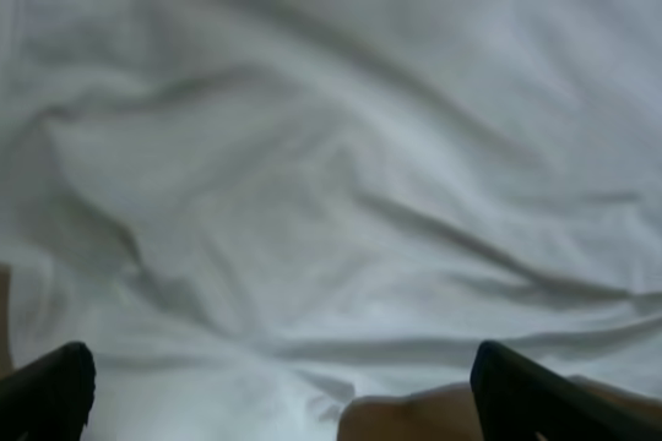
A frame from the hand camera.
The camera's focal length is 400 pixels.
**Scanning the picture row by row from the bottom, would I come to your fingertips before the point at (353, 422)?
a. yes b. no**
b

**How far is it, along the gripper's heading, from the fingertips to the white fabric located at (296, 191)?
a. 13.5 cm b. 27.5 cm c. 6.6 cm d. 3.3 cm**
a

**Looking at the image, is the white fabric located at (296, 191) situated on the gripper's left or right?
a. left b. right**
b

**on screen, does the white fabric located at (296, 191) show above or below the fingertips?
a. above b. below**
a

